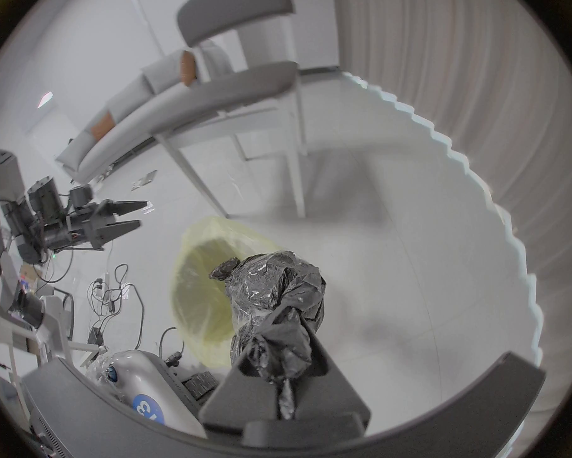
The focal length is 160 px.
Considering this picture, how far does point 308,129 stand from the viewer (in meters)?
0.912

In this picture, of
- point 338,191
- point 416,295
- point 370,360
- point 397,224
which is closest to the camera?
point 370,360

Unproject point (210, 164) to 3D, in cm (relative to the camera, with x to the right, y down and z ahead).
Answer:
(-46.2, -39.3, 90.4)

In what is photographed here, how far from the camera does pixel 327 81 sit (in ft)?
4.645

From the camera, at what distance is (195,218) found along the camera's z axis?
2.334ft

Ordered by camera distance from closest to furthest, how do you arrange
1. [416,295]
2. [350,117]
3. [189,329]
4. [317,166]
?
1. [189,329]
2. [416,295]
3. [317,166]
4. [350,117]

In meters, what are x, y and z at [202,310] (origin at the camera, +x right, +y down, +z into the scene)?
(-0.182, 0.179, 0.311)

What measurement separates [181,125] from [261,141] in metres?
0.701

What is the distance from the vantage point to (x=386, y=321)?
0.395 m

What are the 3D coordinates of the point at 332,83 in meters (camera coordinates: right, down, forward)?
(0.510, -1.562, 1.366)

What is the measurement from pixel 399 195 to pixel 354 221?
0.247m

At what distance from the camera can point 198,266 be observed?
335 mm

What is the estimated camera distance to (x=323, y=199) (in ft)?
2.084

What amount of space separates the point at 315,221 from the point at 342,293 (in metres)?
0.268

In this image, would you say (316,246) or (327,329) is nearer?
(327,329)

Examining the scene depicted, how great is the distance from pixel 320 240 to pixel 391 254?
0.822 feet

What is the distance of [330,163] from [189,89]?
639 mm

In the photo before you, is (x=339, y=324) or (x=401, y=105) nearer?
(x=339, y=324)

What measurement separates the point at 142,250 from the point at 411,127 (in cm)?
177.7

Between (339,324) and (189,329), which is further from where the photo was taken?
(339,324)

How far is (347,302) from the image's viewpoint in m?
0.446

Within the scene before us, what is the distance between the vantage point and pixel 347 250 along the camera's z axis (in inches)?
20.57

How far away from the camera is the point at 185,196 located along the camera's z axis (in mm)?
802
